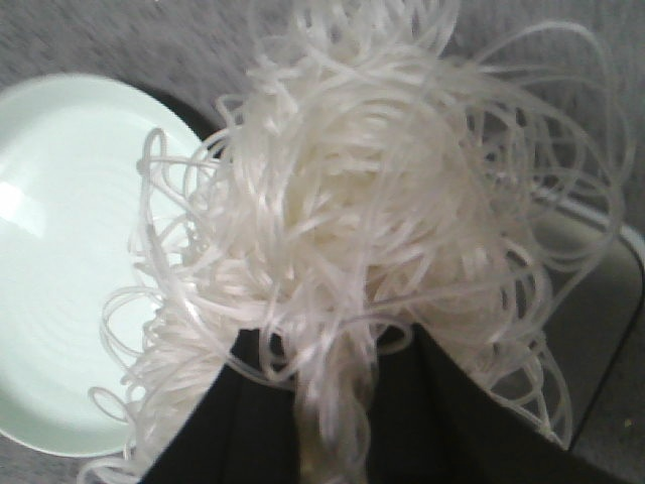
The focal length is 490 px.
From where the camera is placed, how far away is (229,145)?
0.368 ft

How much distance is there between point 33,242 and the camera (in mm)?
272

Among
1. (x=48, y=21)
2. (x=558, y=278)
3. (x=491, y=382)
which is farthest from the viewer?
(x=48, y=21)

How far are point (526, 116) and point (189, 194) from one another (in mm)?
158

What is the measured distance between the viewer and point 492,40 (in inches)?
9.38

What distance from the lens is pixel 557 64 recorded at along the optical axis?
0.760 ft

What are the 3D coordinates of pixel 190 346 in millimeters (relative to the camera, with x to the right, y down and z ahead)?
(-30, 27, 115)

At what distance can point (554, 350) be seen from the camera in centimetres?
21.2

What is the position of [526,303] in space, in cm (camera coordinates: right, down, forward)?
(8.5, 3.0, 20.5)

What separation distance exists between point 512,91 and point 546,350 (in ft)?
0.36

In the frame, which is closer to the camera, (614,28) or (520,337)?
(520,337)

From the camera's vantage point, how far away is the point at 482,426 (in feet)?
0.22

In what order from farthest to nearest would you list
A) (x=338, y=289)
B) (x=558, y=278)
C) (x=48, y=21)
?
1. (x=48, y=21)
2. (x=558, y=278)
3. (x=338, y=289)

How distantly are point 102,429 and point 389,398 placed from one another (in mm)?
222

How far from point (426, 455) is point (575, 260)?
0.18 metres

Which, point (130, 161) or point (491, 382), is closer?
point (491, 382)

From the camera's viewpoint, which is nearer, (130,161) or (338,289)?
(338,289)

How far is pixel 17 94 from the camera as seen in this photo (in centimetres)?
25.9

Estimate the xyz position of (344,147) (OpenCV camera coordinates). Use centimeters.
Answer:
(0.5, -1.7, 10.3)

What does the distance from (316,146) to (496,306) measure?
53mm

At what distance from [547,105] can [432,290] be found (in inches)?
6.52

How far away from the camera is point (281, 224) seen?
0.10m

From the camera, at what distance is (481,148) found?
16.9 centimetres
